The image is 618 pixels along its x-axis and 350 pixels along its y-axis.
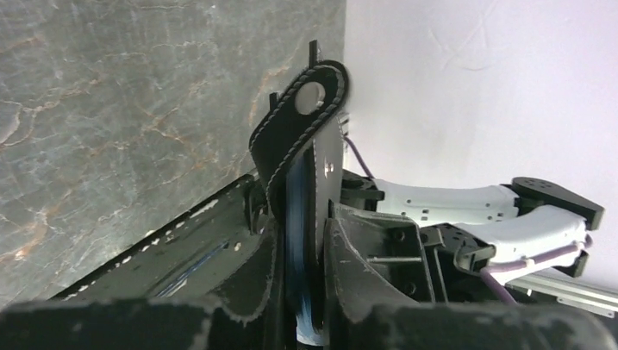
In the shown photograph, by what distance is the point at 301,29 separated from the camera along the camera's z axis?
54.6 cm

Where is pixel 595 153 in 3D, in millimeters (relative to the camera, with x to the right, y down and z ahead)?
(491, -38, 632)

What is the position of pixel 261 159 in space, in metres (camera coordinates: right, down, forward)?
(-0.014, -0.005, 0.113)

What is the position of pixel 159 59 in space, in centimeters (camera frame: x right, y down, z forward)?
(-12.7, -9.8, 31.7)

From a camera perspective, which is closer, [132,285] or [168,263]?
[132,285]

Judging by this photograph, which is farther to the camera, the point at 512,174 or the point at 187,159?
the point at 512,174

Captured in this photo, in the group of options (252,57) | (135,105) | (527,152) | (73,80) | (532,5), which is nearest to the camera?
(73,80)

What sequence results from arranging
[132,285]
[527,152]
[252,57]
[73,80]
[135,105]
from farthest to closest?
[527,152] > [252,57] > [132,285] > [135,105] > [73,80]

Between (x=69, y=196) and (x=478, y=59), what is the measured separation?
0.653 m

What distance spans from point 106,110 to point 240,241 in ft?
0.831

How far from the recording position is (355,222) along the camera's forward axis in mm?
173

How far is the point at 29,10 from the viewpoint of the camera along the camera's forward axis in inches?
8.74

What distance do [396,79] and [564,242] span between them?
0.424 metres

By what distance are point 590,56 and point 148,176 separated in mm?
673

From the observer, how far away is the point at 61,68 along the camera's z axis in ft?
0.803

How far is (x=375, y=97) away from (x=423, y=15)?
0.572 feet

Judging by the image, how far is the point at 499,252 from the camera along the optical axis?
361 mm

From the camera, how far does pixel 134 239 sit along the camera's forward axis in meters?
0.326

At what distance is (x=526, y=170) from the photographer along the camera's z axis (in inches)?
27.16

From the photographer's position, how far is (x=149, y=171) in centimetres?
32.9

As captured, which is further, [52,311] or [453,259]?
[453,259]

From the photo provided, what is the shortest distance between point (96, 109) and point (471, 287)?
32.5 centimetres

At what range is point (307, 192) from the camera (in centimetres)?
11.2
